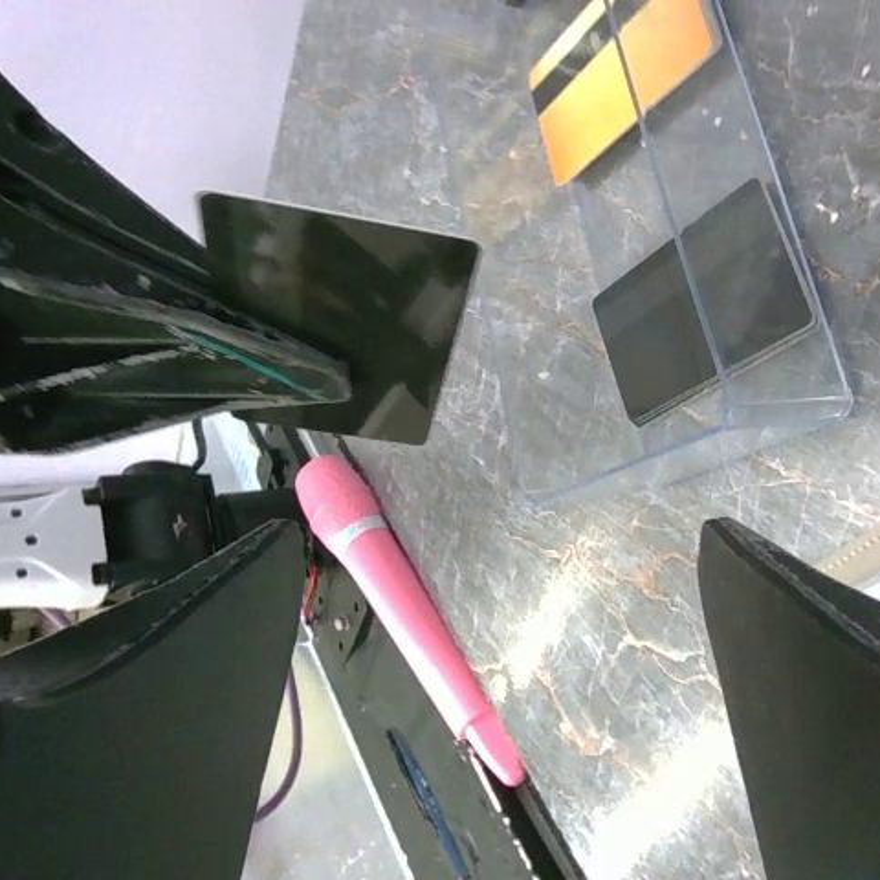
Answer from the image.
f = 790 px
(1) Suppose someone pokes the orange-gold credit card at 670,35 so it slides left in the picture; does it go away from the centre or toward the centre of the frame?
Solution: toward the centre
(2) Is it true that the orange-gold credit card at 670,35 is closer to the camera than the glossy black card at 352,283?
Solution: no
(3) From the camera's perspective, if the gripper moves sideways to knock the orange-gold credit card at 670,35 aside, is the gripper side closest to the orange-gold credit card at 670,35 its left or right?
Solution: right
